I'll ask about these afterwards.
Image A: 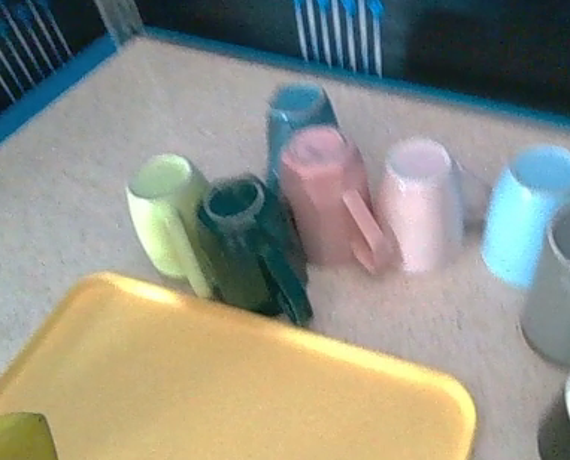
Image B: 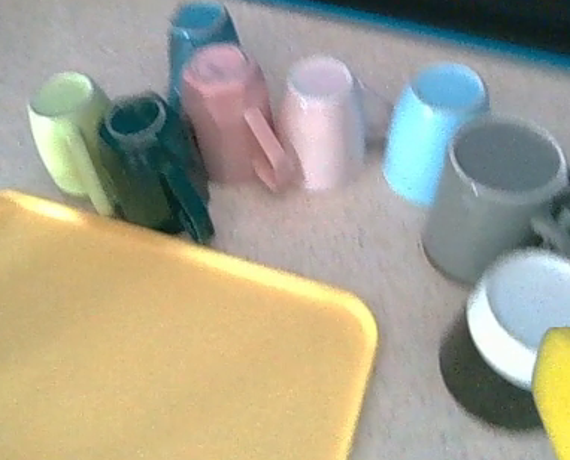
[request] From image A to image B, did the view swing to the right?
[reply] Yes
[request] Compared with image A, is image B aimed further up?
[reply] No
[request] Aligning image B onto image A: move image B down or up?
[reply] Down
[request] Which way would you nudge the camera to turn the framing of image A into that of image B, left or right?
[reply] Right
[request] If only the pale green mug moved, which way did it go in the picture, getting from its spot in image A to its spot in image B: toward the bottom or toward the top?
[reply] Toward the top
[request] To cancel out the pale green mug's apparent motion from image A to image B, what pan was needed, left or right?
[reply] Left
